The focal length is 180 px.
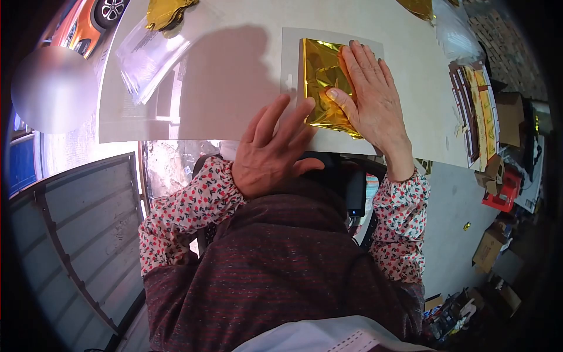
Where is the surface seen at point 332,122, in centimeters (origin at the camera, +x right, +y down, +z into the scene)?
(6.5, -7.1, 23.0)

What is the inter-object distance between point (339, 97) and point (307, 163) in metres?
0.098

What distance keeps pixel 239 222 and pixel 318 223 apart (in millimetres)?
149

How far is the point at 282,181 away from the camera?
1.238 ft

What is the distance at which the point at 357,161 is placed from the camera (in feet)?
1.899

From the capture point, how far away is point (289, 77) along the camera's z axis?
8.93 inches

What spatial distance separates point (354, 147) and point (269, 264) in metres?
0.206

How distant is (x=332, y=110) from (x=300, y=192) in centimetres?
20.8

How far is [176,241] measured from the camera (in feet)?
0.803

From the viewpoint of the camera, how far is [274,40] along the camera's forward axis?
21.1 cm

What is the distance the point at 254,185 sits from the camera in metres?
0.233

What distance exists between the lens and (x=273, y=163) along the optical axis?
8.26 inches

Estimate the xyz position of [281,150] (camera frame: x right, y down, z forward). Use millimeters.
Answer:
(-4, -28, 204)

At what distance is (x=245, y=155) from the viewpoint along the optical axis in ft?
0.727

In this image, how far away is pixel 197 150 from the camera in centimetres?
104.7

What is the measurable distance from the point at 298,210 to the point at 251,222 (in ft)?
0.289

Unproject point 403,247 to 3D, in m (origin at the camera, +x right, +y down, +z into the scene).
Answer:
(0.206, 0.126, 0.243)

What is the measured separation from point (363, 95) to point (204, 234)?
1.550 ft
